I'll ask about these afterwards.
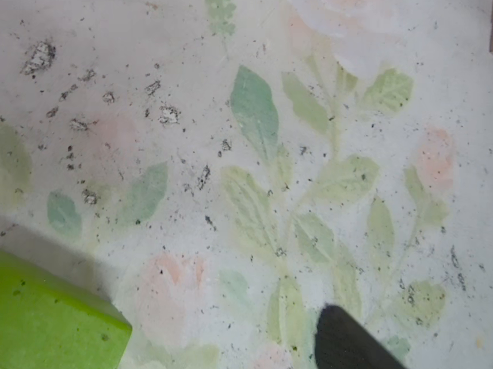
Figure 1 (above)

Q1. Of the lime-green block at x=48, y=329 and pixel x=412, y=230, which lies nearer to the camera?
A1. Closer: the lime-green block at x=48, y=329

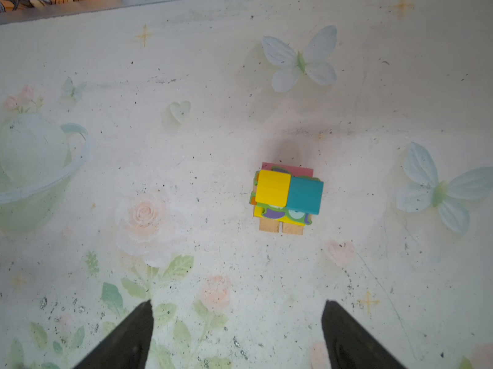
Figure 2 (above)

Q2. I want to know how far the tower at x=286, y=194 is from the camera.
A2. Its depth is about 0.197 m.

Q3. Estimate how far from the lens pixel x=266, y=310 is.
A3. Depth: 0.274 m.

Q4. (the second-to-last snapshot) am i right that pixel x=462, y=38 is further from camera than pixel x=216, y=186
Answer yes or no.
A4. Yes

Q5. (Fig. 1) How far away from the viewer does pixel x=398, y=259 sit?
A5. Estimated at 0.302 m.

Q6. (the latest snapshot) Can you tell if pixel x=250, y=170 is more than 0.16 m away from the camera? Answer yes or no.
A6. Yes

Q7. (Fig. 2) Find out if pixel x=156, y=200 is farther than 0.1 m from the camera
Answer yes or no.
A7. Yes

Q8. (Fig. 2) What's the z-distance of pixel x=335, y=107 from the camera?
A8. I'd say 0.294 m.

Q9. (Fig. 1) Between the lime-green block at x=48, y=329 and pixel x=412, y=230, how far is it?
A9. Around 0.250 m, point to point.

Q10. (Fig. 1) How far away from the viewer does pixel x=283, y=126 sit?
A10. Around 0.242 m.

